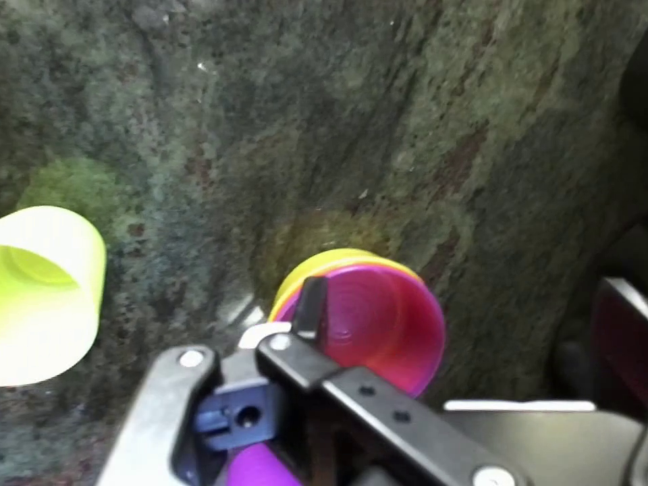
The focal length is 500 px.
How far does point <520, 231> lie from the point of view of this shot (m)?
0.384 m
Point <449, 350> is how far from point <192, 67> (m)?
0.291 m
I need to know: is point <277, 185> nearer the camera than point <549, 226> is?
yes
